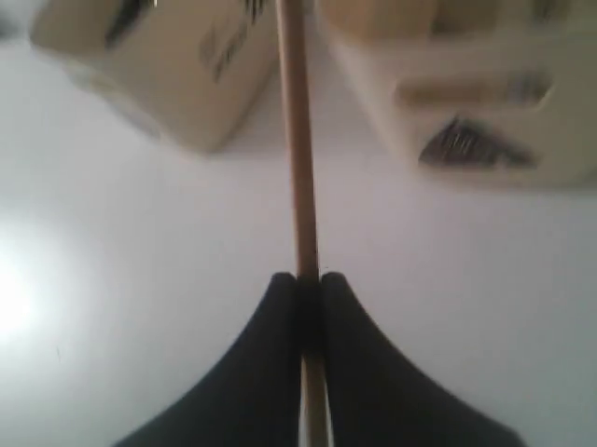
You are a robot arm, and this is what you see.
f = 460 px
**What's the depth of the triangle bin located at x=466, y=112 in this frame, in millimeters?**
254

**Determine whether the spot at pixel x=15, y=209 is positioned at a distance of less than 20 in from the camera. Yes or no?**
no

